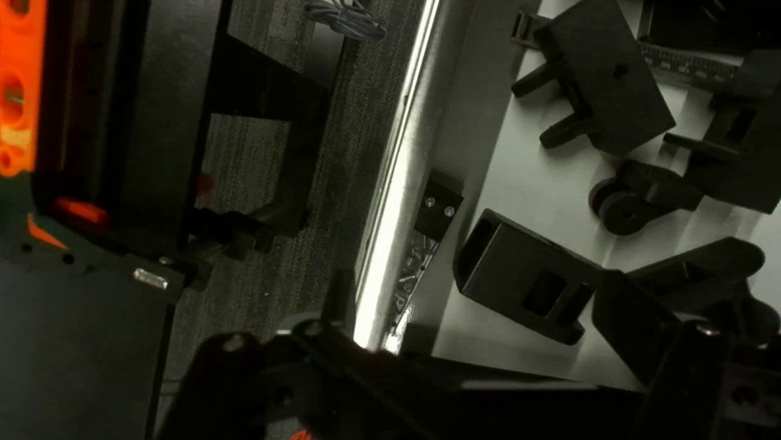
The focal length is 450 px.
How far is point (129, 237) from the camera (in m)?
0.264
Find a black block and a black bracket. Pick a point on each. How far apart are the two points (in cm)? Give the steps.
Black block: pixel (521, 275), depth ≈ 23.3 cm
Black bracket: pixel (633, 197), depth ≈ 23.8 cm
Gap across the image ≈ 7.3 cm
Depth gap = 23.8 - 23.3 = 0.5 cm
Straight-line distance = √(gap across the image² + depth gap²) = √(7.3² + 0.5²) = 7.3 cm
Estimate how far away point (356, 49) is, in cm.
102.3
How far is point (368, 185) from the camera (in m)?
1.097
